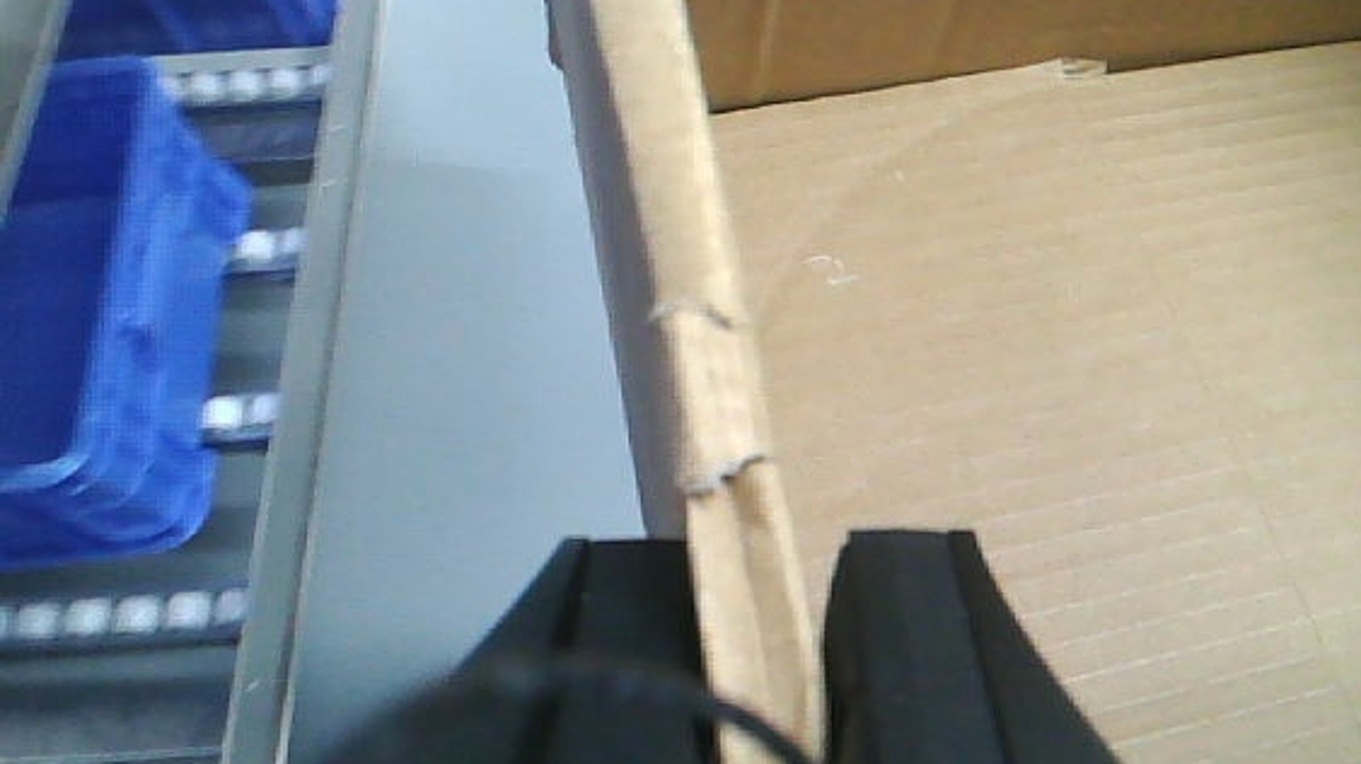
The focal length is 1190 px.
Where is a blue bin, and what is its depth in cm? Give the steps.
Pixel: (131, 496)
Edges: (125, 61), (125, 552)
Span in pixels = 552 - 61 = 491 px
Physical span ~ 34.1 cm
Distance from the camera = focal length * physical span / span in pixels = 1190 * 34.1 / 491 = 82.6 cm
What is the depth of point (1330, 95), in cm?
35.5
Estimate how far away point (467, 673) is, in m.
0.09
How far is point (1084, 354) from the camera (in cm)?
31.0
